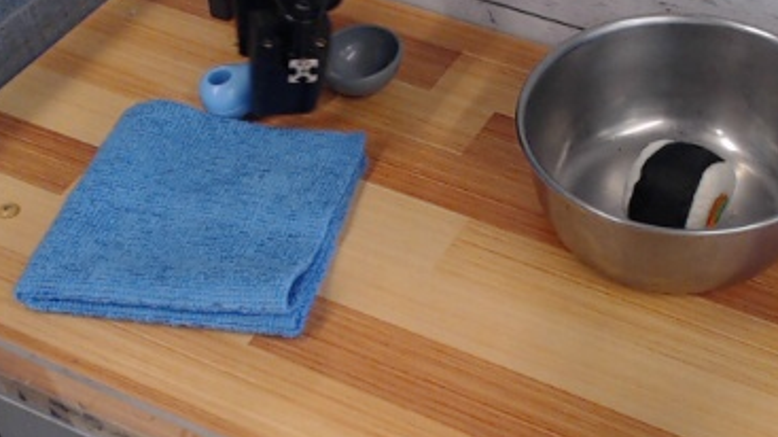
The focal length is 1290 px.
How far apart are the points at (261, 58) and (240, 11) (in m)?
0.062
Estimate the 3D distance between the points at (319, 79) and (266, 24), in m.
0.034
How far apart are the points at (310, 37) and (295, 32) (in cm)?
1.7
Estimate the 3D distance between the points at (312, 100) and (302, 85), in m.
0.007
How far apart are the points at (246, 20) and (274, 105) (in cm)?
5.0
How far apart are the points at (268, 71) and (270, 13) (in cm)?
2.2
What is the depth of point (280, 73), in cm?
50.0
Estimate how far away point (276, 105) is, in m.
0.511
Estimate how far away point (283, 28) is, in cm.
47.4
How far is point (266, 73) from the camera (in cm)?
48.7
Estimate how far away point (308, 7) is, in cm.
46.0
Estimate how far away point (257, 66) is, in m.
0.484
